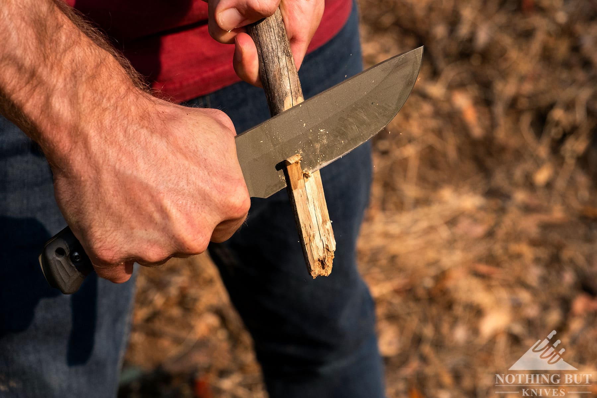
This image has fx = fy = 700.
Q: Looking at this photo, what's the depth of the knife at (280, 142)?
A: 40.7 cm.
Q: which one closer to camera, the point at (124, 103) or the point at (198, 19)?
A: The point at (124, 103).
Q: What's nearer the camera in this picture, the point at (109, 26) or the point at (229, 261)?
A: The point at (109, 26).
Q: Q: distance between the knife at (280, 142) and the point at (124, 103)?
A: 9.1 cm.
Q: Please compute the straight-line distance between the point at (109, 26) and the point at (198, 19).
A: 5.6 cm.
